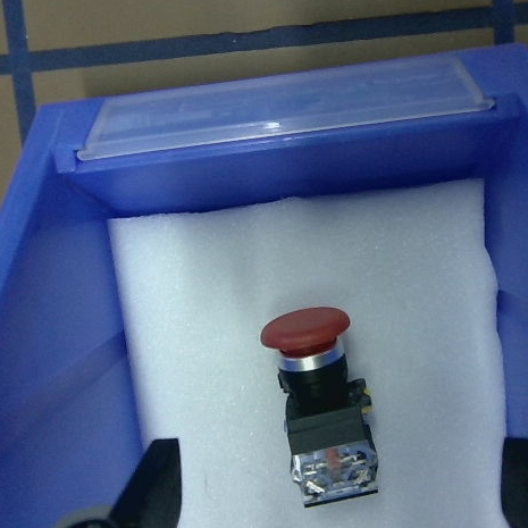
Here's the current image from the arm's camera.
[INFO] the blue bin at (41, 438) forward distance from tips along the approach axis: 1.1 cm
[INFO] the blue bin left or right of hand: Left
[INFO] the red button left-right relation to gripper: Left
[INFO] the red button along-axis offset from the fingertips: 5.2 cm
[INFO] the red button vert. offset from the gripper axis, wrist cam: 2.3 cm up
